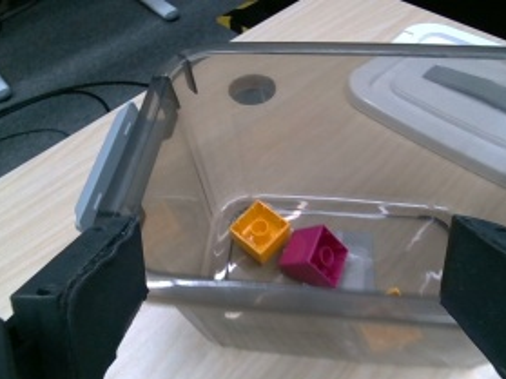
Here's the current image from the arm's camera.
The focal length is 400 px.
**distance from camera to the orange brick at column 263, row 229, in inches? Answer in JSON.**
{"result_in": 11.4}

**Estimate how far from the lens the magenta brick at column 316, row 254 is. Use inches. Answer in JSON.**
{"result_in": 10.6}

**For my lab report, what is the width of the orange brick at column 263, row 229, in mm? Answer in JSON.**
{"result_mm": 37}

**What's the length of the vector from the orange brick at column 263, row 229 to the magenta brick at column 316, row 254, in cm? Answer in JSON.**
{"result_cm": 4.4}

